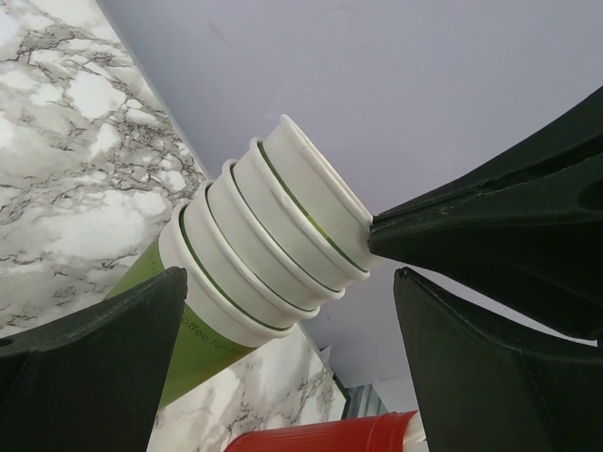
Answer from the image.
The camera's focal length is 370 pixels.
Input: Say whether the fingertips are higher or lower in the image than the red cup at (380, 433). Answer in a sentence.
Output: The fingertips are higher in the image.
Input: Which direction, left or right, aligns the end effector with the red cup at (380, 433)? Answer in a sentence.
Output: With the gripper as reference, the red cup at (380, 433) sits to the right.
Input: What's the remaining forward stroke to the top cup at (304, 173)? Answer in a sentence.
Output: Projected onto the approach axis, the distance from the fingertips to the top cup at (304, 173) comes to 1.1 inches.
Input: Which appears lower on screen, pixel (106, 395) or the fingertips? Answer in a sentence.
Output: In the photo, pixel (106, 395) appears lower than the fingertips.
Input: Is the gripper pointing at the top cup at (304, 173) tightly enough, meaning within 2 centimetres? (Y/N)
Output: N.
